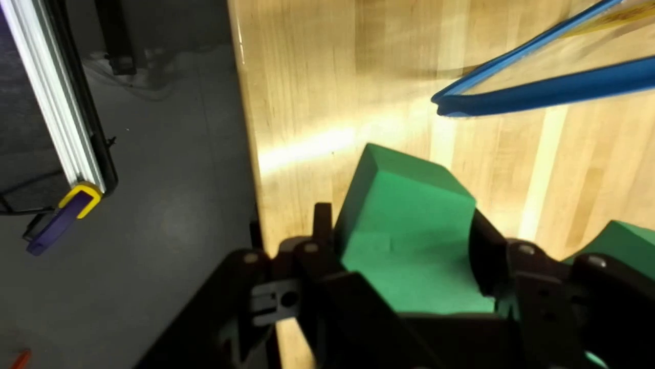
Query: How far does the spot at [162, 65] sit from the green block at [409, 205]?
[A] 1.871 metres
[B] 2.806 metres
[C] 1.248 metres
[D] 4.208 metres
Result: C
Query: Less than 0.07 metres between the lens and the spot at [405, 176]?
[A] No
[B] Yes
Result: A
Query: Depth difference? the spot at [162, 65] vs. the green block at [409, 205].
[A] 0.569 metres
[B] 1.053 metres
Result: B
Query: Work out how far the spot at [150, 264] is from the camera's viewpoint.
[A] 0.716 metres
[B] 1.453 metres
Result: B
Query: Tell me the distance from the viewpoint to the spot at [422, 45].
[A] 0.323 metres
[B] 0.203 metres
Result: A
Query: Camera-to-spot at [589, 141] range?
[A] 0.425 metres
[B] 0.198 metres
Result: A
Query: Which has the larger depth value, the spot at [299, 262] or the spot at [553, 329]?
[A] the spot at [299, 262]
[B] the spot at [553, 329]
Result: A
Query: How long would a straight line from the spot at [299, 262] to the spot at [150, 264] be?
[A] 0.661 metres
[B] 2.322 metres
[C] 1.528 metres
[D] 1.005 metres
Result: C
